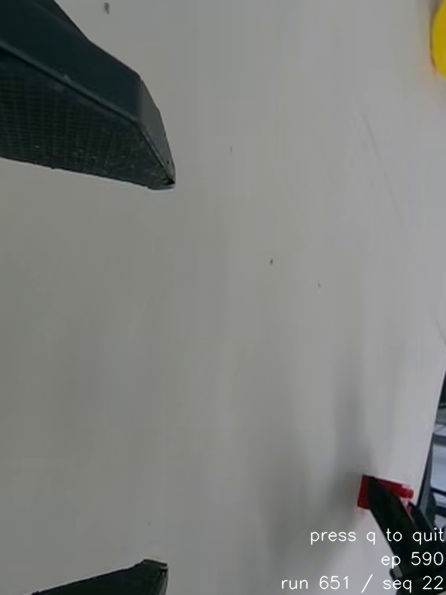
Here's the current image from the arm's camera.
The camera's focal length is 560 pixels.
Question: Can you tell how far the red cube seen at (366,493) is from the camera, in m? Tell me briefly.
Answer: The red cube seen at (366,493) sits about 0.481 m away.

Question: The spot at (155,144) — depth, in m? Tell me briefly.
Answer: Somewhere near 0.087 m.

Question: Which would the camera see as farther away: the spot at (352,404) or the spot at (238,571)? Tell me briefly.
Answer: The spot at (352,404) is more distant.

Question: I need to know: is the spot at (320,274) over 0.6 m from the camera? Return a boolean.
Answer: False

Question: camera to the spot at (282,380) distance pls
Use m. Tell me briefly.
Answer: Close to 0.347 m.

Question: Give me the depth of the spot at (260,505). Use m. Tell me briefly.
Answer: Approximately 0.330 m.

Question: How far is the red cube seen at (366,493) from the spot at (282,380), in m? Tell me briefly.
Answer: I get 0.200 m.

